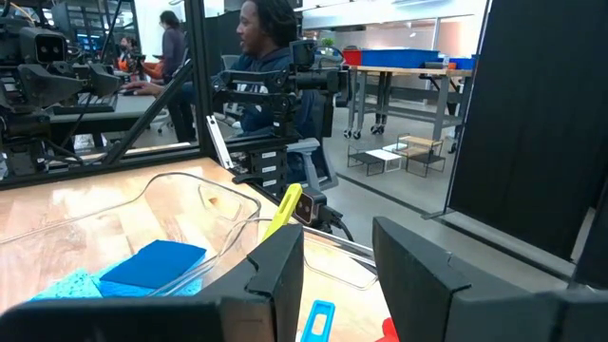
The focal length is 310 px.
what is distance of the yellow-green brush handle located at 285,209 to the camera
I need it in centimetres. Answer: approximately 27 cm
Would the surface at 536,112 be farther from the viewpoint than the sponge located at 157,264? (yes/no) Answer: yes
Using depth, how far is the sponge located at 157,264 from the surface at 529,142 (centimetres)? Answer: approximately 171 cm
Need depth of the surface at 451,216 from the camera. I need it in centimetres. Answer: approximately 228 cm
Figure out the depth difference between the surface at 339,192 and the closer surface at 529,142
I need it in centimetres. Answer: approximately 120 cm
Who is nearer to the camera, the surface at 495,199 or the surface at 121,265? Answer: the surface at 121,265
